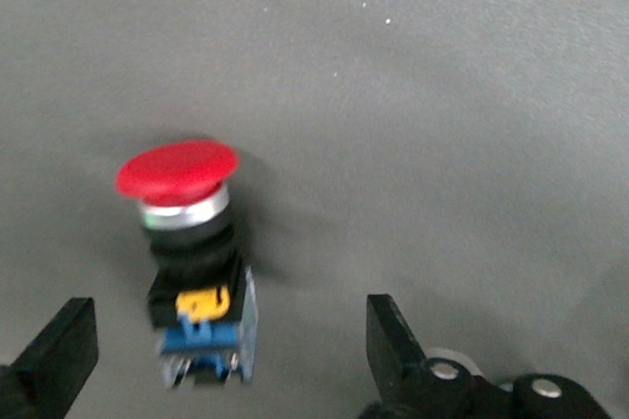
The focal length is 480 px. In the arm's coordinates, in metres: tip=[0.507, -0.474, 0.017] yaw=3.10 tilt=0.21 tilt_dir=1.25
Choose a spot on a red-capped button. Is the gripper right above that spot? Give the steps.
Red-capped button: at (189, 260)
Spot straight below the gripper: (233, 329)
Offset right in the image ≈ -0.012 m
Offset up in the image ≈ 0.030 m
Image right, in the arm's axes = (cos(yaw), sin(yaw)) = (cos(3.10), sin(3.10)) = (-0.999, 0.042)
Image up, in the arm's axes = (-sin(yaw), cos(yaw)) = (-0.042, -0.999)
Move = offset right * image right + offset up * image up = -0.012 * (-0.999, 0.042) + 0.030 * (-0.042, -0.999) = (0.011, -0.030) m
Target = tip + move = (0.507, -0.474) + (0.011, -0.030) = (0.518, -0.504) m
Length of the move = sqrt(0.011^2 + (-0.030)^2) = 0.032 m
Lined up (within 0.02 m)? 0.032 >= 0.02, so no
